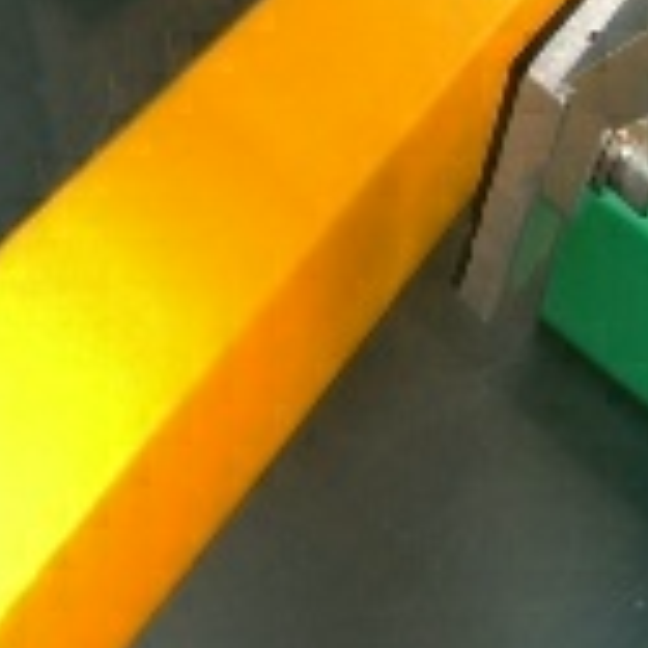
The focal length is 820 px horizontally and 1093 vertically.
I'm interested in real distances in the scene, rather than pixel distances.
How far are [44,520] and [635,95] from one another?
8.6 centimetres

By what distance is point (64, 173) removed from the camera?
16.6 centimetres

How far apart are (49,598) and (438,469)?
0.072m

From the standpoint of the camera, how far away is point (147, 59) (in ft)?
0.579

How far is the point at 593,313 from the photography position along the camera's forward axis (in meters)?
0.154

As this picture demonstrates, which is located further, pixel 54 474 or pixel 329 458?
pixel 329 458

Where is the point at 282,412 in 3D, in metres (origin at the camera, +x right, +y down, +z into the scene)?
(-0.007, 0.011, 0.144)

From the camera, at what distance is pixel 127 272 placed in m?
0.122

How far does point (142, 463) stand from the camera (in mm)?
111

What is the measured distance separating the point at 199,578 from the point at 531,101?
0.079m

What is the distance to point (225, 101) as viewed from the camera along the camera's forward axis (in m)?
0.138

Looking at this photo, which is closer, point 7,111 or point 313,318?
point 313,318

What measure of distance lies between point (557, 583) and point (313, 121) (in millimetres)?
71

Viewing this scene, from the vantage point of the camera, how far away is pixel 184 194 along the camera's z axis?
0.422 feet

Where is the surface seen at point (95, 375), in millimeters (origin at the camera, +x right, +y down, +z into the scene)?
(-32, 5, 114)

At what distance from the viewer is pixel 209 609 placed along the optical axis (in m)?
0.137

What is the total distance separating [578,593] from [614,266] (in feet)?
0.138

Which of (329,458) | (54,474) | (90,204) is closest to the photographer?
(54,474)

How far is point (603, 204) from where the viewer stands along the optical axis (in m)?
0.139

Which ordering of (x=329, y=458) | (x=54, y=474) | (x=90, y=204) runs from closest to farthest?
(x=54, y=474), (x=90, y=204), (x=329, y=458)

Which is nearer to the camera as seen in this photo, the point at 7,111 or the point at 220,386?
the point at 220,386

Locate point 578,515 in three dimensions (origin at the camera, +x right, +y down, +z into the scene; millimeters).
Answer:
(44, 25, 147)
